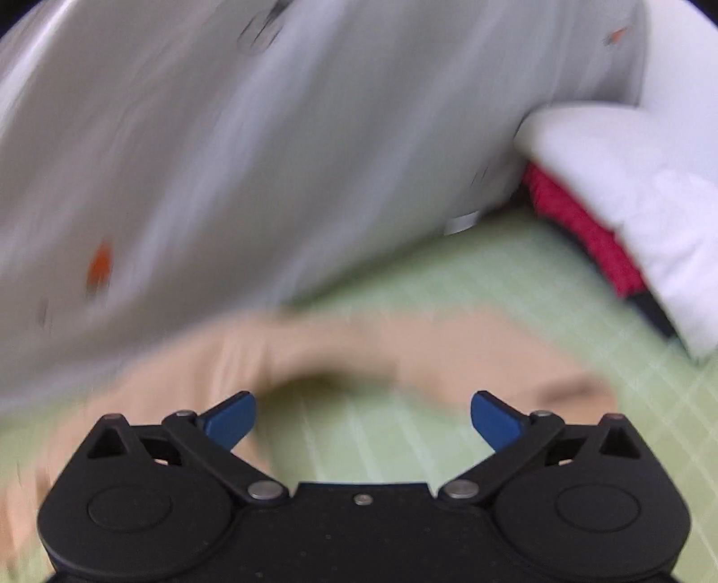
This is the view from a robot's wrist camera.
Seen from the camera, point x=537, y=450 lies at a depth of 0.067 m.
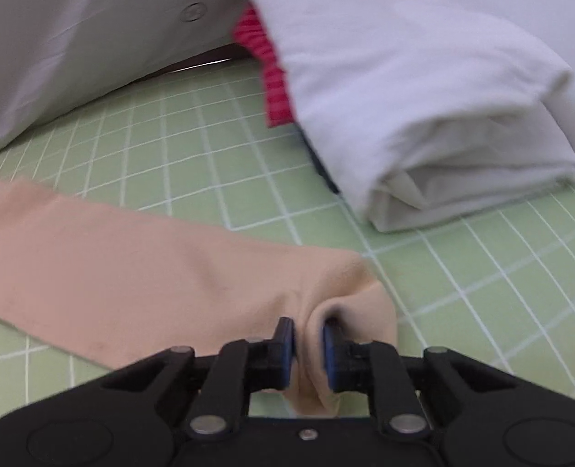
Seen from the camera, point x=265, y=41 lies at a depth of 0.276 m.
